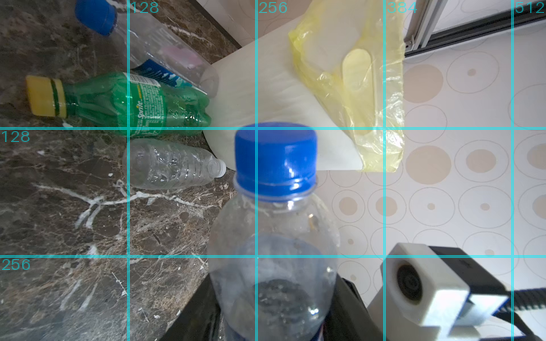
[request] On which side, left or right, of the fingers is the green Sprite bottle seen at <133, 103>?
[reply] left
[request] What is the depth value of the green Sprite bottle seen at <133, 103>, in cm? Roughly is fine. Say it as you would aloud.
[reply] nineteen centimetres
